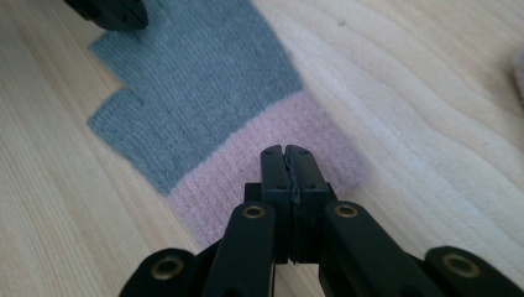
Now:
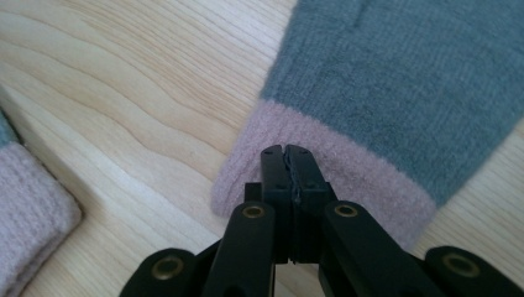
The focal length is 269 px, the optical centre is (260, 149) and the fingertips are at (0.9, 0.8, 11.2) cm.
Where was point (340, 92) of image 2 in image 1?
out of view
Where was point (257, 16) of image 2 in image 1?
out of view
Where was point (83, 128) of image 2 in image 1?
[361, 92]
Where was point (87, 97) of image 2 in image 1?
[368, 62]
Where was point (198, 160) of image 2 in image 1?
[492, 152]
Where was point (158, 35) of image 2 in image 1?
[455, 18]
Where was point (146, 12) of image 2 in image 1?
out of view
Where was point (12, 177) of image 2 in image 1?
[315, 122]
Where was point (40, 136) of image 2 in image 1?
[311, 89]
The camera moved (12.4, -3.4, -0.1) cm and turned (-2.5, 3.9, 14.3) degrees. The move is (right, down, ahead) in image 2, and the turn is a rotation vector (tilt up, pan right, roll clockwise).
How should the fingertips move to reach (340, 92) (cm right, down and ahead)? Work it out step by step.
Match in image 1: out of view, so can't triangulate
Estimated depth ≈ 10.8 cm
Right of the camera = (x - centre x) · depth / focal length = (340 - 260) · 10.8 / 269 = 3.2 cm
Down from the camera = (y - centre y) · depth / focal length = (92 - 149) · 10.8 / 269 = -2.3 cm
From the fingertips = (right, down, depth) - fingertips = (3.2, -2.3, 10.8) - (0.9, 0.8, 11.2) = (2.3, -3.1, -0.4) cm
Between the fingers? no
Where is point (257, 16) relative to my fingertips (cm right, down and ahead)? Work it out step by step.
Match in image 1: out of view, so can't triangulate
Estimated depth ≈ 13.6 cm
Right of the camera = (x - centre x) · depth / focal length = (257 - 260) · 13.6 / 269 = -0.2 cm
Down from the camera = (y - centre y) · depth / focal length = (16 - 149) · 13.6 / 269 = -6.7 cm
From the fingertips = (right, down, depth) - fingertips = (-0.2, -6.7, 13.6) - (0.9, 0.8, 11.2) = (-1.1, -7.5, 2.4) cm
Between the fingers? no
